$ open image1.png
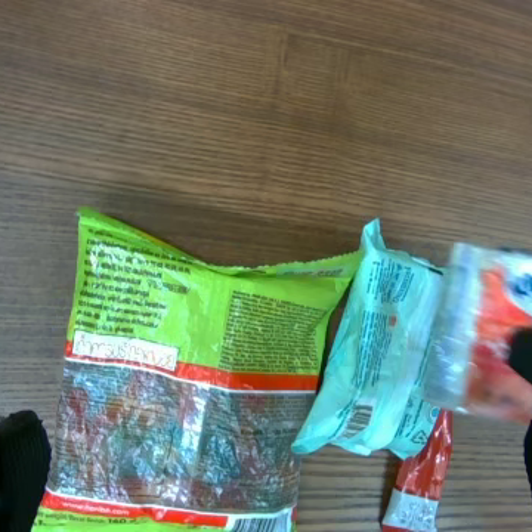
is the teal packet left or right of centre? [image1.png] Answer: right
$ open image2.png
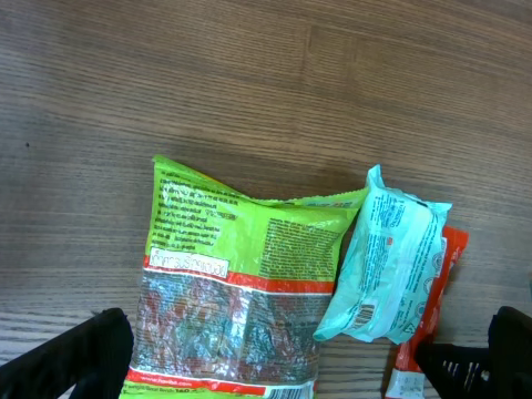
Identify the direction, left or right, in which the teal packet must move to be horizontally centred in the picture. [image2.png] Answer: left
